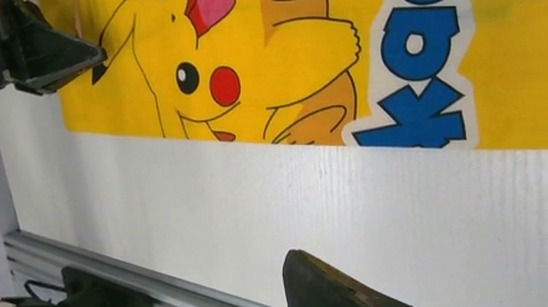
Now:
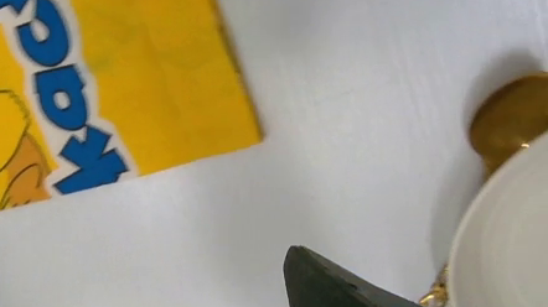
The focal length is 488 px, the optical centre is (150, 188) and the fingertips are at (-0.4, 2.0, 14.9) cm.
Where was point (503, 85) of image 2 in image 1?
out of view
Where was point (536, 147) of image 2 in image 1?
out of view
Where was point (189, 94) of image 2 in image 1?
out of view
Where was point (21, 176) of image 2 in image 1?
[317, 115]
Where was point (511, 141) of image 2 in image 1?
out of view
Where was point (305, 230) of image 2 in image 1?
out of view
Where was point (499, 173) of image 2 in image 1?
out of view
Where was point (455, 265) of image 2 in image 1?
out of view
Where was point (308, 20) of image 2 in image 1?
out of view
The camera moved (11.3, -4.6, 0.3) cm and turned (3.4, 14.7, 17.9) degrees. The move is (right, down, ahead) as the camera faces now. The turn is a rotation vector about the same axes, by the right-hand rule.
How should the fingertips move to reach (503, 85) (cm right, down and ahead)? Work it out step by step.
Match in image 1: out of view, so can't triangulate
Depth by eye ≈ 22.3 cm
Right of the camera ≈ 16.4 cm
Down from the camera ≈ -4.8 cm
From the fingertips = (right, down, depth) − fingertips = (16.4, -4.8, 22.3) − (-0.4, 2.0, 14.9) = (16.8, -6.8, 7.4) cm
Would the fingertips close on that exact spot? no
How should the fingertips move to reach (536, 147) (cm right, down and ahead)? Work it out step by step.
Match in image 1: out of view, so can't triangulate
Depth by eye ≈ 21.7 cm
Right of the camera ≈ 17.4 cm
Down from the camera ≈ -1.8 cm
From the fingertips = (right, down, depth) − fingertips = (17.4, -1.8, 21.7) − (-0.4, 2.0, 14.9) = (17.8, -3.8, 6.8) cm
Would the fingertips close on that exact spot? no
